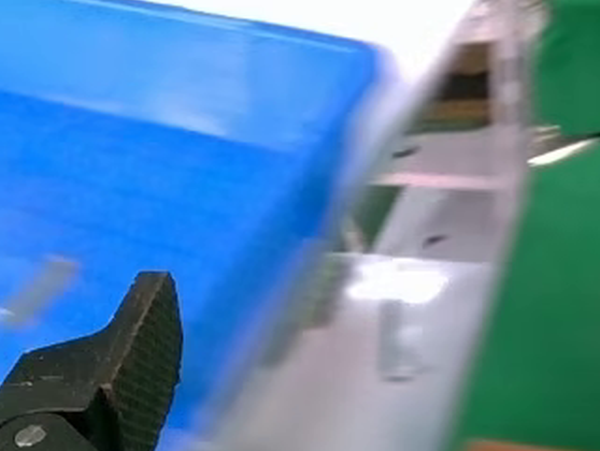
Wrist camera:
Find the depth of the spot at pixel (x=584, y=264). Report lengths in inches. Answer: 30.1 inches.
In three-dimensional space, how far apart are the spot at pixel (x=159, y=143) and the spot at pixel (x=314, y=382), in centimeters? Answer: 45.1 centimeters.
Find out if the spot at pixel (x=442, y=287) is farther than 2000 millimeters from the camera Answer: No.
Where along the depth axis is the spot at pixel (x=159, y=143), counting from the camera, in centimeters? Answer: 47.0 centimeters.
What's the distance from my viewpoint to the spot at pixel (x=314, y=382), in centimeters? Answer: 85.6 centimeters.
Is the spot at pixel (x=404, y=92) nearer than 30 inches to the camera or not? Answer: Yes.
